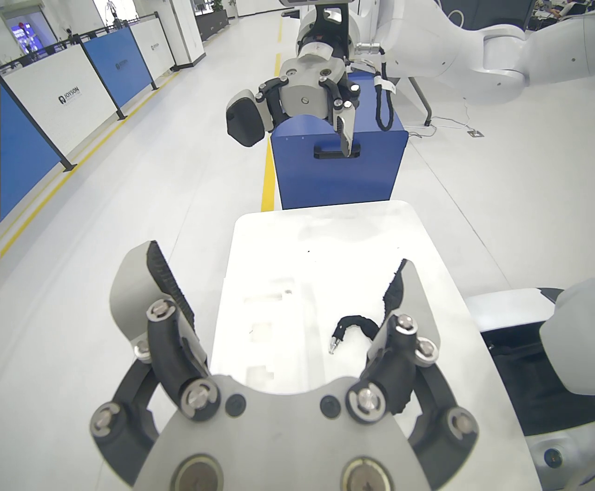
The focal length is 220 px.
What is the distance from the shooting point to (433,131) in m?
2.163

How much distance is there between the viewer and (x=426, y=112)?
7.993ft

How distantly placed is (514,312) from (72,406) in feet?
6.378

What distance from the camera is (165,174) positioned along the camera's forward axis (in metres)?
2.191

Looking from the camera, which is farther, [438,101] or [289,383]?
[438,101]

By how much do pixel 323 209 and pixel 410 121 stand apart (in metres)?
2.356

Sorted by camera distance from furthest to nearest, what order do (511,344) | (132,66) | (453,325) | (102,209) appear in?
(132,66), (102,209), (511,344), (453,325)

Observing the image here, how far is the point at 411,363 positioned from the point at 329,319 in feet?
1.566

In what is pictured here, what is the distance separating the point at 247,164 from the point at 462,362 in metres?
2.101

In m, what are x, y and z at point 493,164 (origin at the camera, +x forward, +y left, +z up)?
(1.758, -1.756, 0.716)

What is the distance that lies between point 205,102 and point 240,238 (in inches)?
141.51

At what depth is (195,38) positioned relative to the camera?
4701 millimetres

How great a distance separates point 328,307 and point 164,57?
626.1 cm

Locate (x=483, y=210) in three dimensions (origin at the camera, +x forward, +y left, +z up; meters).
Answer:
(1.473, -1.376, 0.271)

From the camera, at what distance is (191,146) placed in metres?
2.491

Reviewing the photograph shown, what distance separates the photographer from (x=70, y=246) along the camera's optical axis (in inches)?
67.35

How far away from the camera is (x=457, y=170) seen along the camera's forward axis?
1757 mm

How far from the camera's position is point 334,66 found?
0.230 metres

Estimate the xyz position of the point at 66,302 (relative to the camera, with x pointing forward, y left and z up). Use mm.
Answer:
(1380, 1442, -352)

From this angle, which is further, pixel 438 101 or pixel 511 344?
pixel 438 101

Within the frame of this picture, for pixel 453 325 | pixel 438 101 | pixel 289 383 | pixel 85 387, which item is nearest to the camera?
pixel 289 383

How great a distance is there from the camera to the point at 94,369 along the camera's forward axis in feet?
3.608

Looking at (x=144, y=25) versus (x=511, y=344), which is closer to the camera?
(x=511, y=344)
